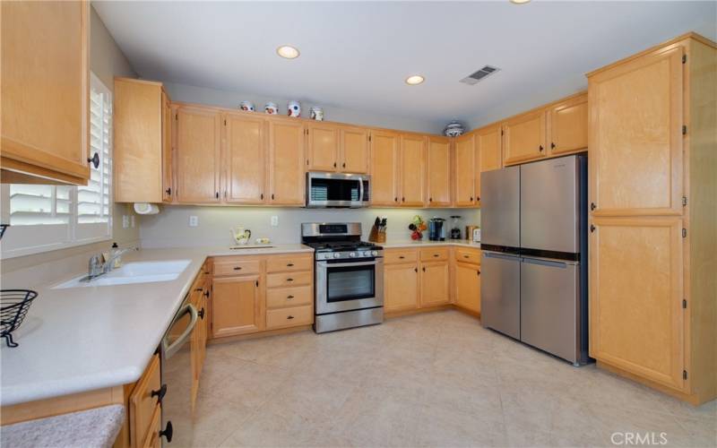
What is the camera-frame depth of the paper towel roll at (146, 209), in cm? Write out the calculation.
Edges: (133, 208), (159, 208)
Real size parallel to the image plane ≈ 22.3 cm
Apparent size = 159 - 133 = 26 px
Focal length ≈ 310 px
Distance = focal length × real size / apparent size = 310 × 22.3 / 26 = 265.9 cm
